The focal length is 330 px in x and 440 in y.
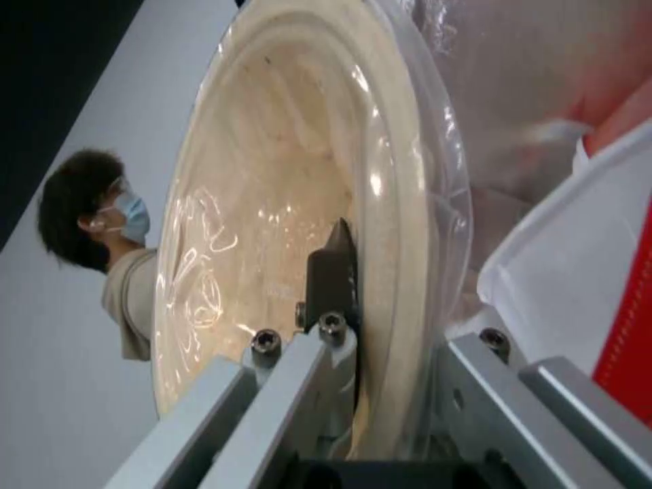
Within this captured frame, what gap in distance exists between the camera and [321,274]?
118 millimetres

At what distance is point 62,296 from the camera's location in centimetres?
257.2

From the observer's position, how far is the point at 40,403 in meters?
2.370

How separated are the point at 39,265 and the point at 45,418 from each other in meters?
0.901

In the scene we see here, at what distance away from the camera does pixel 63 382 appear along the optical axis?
2.420 meters

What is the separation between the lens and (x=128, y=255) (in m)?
0.957

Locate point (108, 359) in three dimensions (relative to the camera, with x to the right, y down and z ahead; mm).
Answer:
(-1654, 655, 2478)

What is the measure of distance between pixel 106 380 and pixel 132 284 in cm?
205.9

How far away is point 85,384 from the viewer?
2.434 m

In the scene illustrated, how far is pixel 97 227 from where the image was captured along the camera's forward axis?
0.946 metres

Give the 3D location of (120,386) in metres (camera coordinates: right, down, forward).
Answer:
(-1.530, 0.793, 2.428)

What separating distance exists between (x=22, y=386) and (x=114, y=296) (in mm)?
2309

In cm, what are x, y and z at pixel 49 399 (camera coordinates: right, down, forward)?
(-202.2, 85.2, 238.1)

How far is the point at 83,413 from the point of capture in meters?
2.383

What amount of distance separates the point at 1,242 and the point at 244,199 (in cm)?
359.6

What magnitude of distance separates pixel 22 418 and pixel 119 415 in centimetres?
65.7

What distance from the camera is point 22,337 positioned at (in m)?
2.468
